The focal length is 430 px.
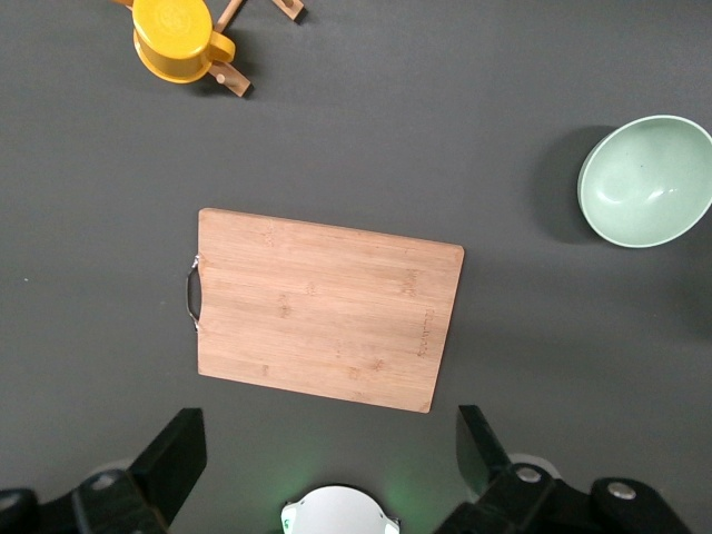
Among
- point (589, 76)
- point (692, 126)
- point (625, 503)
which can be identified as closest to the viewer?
point (625, 503)

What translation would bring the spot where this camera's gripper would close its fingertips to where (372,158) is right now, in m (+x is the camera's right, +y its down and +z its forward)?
(0.026, -0.196, 0.347)

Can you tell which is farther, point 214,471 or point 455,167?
point 214,471

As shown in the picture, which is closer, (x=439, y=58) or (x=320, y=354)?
(x=439, y=58)

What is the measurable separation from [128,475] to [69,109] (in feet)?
1.87

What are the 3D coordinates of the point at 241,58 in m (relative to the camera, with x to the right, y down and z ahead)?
(-0.134, -0.244, 0.490)

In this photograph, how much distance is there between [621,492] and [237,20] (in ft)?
1.78

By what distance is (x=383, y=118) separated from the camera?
49.7cm

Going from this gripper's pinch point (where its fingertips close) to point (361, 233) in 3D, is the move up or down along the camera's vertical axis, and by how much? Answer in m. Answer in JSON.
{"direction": "up", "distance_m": 0.110}

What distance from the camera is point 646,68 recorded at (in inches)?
18.01

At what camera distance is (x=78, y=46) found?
50.1cm

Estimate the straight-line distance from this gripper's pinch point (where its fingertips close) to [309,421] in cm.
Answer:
49.6

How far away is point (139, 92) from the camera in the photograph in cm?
51.2

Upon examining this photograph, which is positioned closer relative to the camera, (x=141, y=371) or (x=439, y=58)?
(x=439, y=58)

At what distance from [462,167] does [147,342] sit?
492 mm

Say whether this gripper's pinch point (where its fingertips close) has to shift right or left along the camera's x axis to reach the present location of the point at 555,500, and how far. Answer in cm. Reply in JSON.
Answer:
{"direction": "right", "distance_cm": 5.6}

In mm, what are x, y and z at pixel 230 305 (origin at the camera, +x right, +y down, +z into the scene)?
(-171, 45, 575)

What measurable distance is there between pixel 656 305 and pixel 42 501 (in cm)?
99.4

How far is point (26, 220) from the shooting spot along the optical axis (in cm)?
57.4

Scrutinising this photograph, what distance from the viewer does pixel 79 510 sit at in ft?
0.31

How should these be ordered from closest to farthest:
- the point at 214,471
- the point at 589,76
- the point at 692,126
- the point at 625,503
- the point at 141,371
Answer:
1. the point at 625,503
2. the point at 692,126
3. the point at 589,76
4. the point at 141,371
5. the point at 214,471

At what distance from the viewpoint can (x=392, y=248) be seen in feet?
1.74

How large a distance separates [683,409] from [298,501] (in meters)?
0.57

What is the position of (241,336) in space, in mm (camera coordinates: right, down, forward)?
(-160, 88, 588)

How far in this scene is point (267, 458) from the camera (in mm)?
660

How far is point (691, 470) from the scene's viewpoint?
59.9 cm

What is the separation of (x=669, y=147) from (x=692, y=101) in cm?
5.8
